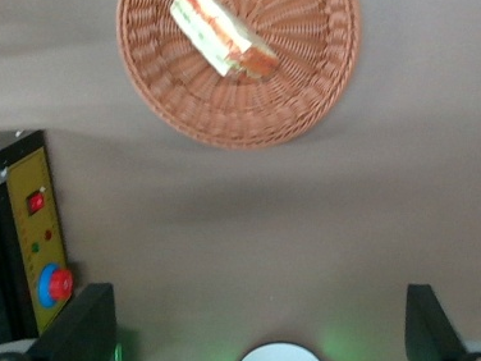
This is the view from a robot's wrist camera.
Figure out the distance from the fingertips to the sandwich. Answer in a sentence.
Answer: The sandwich sits 423 mm from the gripper's fingertips.
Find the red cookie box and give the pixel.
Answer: I can't spot any red cookie box.
